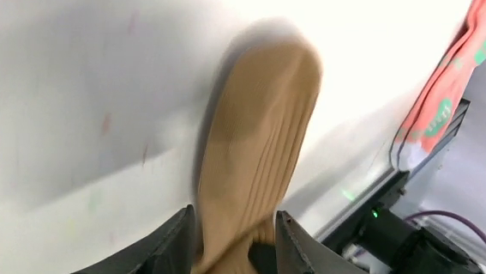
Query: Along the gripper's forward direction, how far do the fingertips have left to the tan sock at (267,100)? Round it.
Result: 6 cm or so.
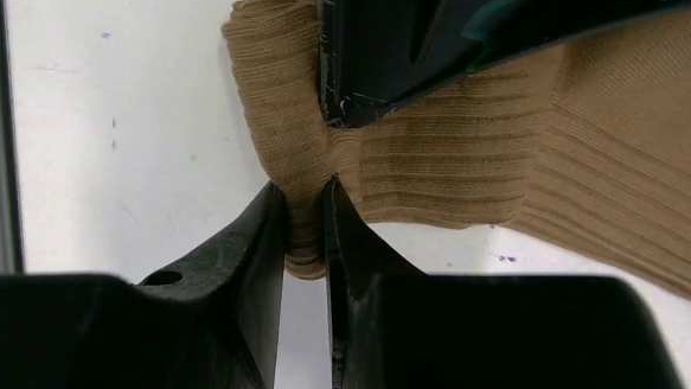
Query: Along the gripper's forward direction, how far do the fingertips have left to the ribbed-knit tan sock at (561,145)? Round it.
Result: 2 cm or so.
